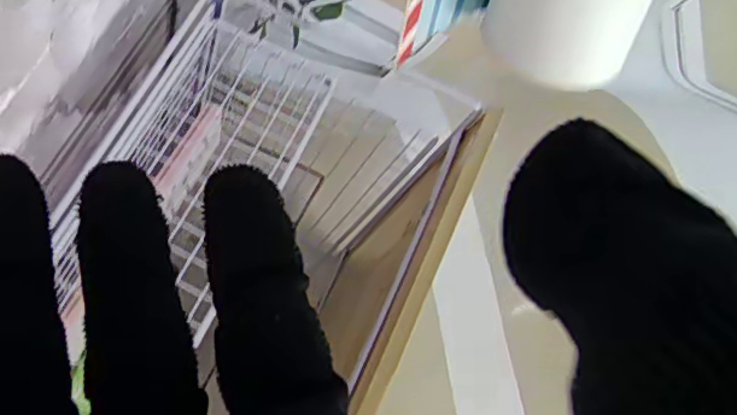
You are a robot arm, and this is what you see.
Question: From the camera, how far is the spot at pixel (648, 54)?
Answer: 994 millimetres

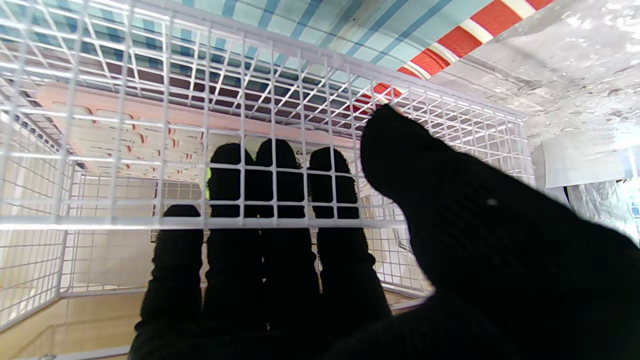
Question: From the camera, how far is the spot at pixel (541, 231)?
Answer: 45 millimetres

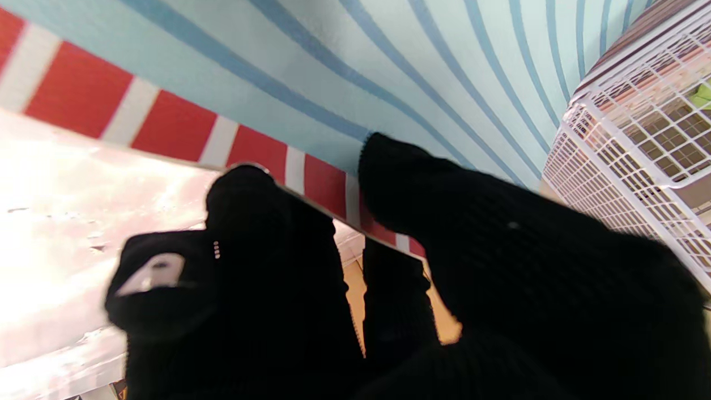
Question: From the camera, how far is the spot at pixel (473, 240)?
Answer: 65 millimetres

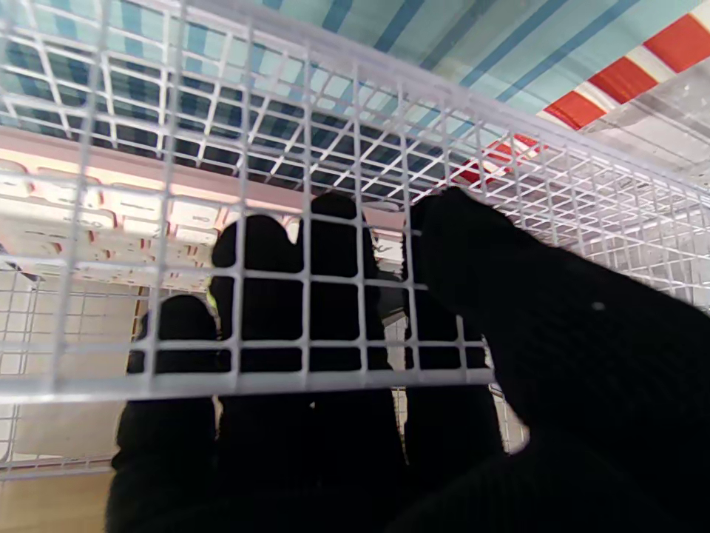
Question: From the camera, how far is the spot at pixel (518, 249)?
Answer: 65 millimetres

